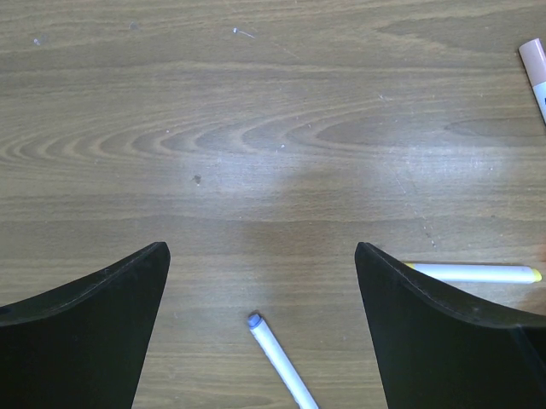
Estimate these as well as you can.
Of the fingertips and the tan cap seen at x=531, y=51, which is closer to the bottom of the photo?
the fingertips

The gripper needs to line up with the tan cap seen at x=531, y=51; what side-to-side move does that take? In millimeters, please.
right: 188 mm

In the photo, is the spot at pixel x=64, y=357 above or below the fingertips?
below

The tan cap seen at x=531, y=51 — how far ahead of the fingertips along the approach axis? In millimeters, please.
153 mm

